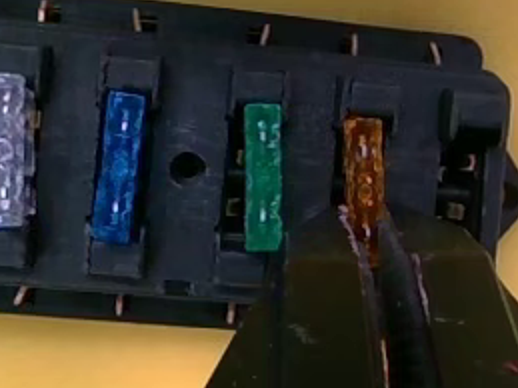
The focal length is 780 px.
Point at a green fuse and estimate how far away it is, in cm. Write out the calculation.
Location: (265, 229)
Endpoints: (264, 105), (264, 251)
Apparent size = 251 - 105 = 146 px
True size ≈ 2.0 cm
Depth = focal length × true size / apparent size = 780 × 2.0 / 146 = 10.7 cm
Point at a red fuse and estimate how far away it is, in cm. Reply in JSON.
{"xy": [363, 133], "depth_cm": 10.8}
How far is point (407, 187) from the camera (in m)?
0.112
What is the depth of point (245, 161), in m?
0.106
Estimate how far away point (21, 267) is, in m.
0.104
